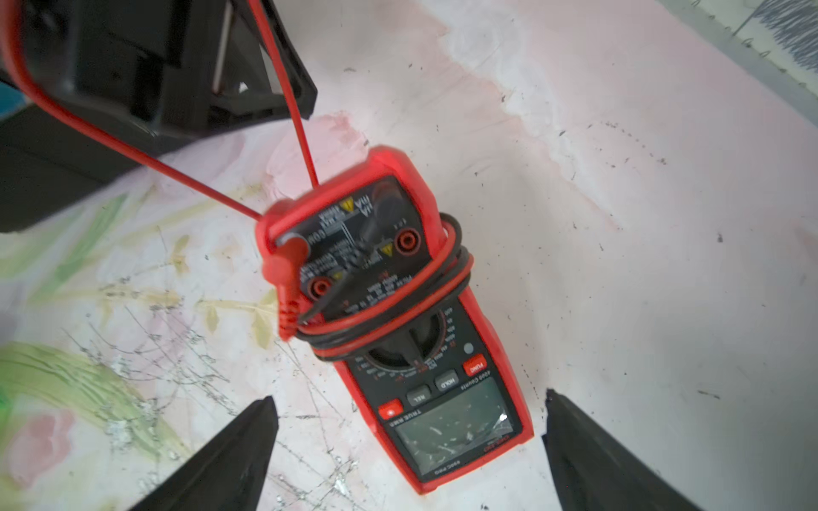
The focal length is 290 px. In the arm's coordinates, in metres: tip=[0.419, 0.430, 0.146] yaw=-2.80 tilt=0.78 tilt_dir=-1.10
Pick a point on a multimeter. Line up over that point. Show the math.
Multimeter: at (430, 380)
Going straight down, the gripper lands at: (418, 392)
Gap right in the image ≈ 0.006 m
Gap up in the image ≈ 0.005 m
Image right, in the arm's axes = (cos(yaw), sin(yaw)) = (cos(-2.80), sin(-2.80)) = (-0.942, -0.335)
Image up, in the arm's axes = (-sin(yaw), cos(yaw)) = (0.335, -0.942)
Move = gap right · image right + gap up · image up = 0.006 · (-0.942, -0.335) + 0.005 · (0.335, -0.942) = (-0.004, -0.007) m
New position = tip + move = (0.419, 0.430) + (-0.004, -0.007) = (0.415, 0.423) m
Length of the move = √((-0.004)² + (-0.007)²) = 0.008 m
Lined up before the move (within 0.02 m)? 0.008 < 0.02, so yes
